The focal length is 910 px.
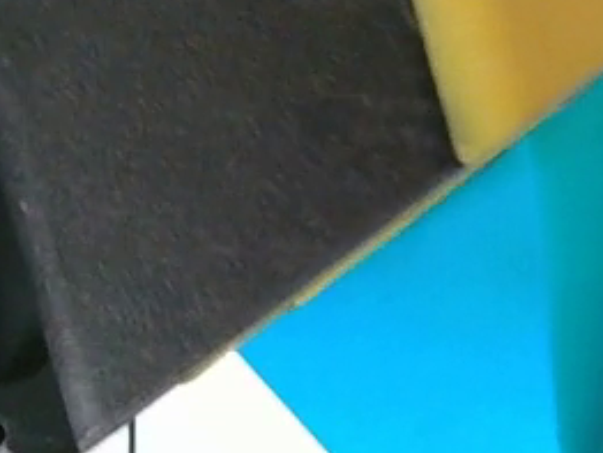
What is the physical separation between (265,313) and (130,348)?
0.010 m

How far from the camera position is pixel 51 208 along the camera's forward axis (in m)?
0.067

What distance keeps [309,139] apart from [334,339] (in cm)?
11.1

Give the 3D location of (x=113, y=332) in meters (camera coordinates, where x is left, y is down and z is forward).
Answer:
(0.014, 0.008, 0.066)

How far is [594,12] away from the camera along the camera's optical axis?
0.217 feet

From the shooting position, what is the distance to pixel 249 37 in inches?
2.47

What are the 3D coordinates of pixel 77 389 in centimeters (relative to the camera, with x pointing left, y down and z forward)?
(1.6, 1.2, 6.8)

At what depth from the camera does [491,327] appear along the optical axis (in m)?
0.139

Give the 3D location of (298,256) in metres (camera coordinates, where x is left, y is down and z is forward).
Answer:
(0.000, 0.002, 0.063)

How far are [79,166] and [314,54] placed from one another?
0.019 meters

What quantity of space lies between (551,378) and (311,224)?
0.079m

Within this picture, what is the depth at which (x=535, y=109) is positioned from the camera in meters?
0.062

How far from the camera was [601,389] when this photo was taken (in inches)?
4.88

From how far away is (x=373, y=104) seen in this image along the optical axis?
0.062 meters

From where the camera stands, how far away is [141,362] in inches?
2.60

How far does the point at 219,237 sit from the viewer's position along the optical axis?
6.4 cm

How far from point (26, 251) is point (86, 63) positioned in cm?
1.5

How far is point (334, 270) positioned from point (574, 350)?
0.074 metres
